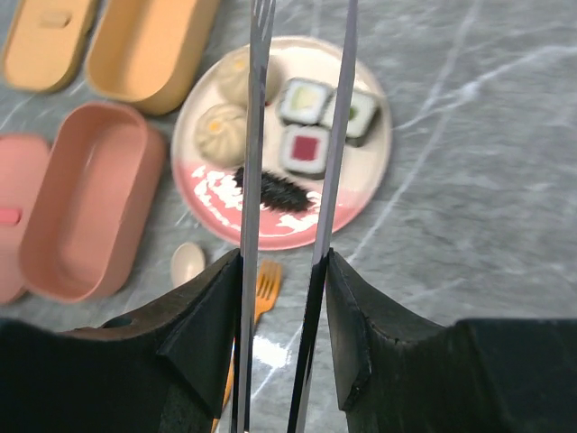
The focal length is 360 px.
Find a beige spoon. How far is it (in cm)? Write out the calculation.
Location: (187, 263)
Edge pixels: (170, 269), (203, 253)
Size in the image = sqrt((203 - 170)^2 + (269 - 253)^2) = 37 px
Real size ≈ 3.6 cm
Distance from the camera = focal length * real size / size in the image = 360 * 3.6 / 37 = 35.0 cm
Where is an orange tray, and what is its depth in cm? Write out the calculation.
Location: (149, 46)
Edge pixels: (97, 28), (199, 63)
Size in the image = sqrt((199 - 97)^2 + (63 - 28)^2) = 108 px
Real size ≈ 11.0 cm
Distance from the camera = focal length * real size / size in the image = 360 * 11.0 / 108 = 36.7 cm
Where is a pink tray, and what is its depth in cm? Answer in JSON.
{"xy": [90, 207], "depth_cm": 37.2}
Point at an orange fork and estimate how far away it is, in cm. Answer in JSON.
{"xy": [268, 293], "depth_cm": 32.1}
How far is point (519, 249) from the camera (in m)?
0.288
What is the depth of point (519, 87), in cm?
30.9
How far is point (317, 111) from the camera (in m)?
0.310
